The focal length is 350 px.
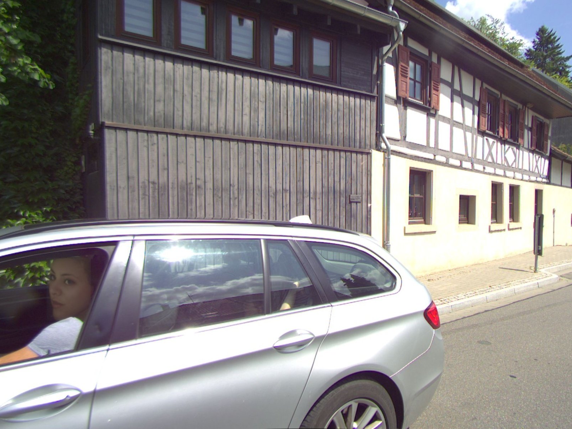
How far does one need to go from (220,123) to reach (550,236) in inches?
601

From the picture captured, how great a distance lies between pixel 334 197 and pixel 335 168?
0.50m

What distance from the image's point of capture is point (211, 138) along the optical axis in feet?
17.5

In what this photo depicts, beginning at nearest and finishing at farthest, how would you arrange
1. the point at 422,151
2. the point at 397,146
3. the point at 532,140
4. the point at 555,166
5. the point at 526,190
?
the point at 397,146
the point at 422,151
the point at 526,190
the point at 532,140
the point at 555,166

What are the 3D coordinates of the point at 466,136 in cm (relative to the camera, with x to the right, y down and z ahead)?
(495, -205, 934)

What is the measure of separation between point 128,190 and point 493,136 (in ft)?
35.0

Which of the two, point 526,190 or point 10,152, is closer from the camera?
point 10,152

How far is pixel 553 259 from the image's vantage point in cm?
1009

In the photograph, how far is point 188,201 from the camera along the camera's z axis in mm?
5127

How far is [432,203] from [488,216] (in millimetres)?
3753

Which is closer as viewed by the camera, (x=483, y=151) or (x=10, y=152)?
(x=10, y=152)

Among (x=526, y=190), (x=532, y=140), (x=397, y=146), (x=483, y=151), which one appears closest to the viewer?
(x=397, y=146)

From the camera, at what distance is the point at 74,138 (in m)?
6.09

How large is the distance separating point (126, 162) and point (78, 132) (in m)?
1.81

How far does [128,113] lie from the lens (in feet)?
16.2

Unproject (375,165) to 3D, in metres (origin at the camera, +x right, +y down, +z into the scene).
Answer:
(1.73, -0.91, 6.72)

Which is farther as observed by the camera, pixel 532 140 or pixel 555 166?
pixel 555 166

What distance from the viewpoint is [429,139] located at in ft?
27.0

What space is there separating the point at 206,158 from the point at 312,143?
1.83m

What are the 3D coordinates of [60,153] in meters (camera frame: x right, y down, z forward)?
(-3.71, -0.97, 6.10)

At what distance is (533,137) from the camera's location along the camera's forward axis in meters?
13.4

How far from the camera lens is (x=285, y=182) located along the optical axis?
19.3ft

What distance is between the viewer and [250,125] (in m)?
5.68
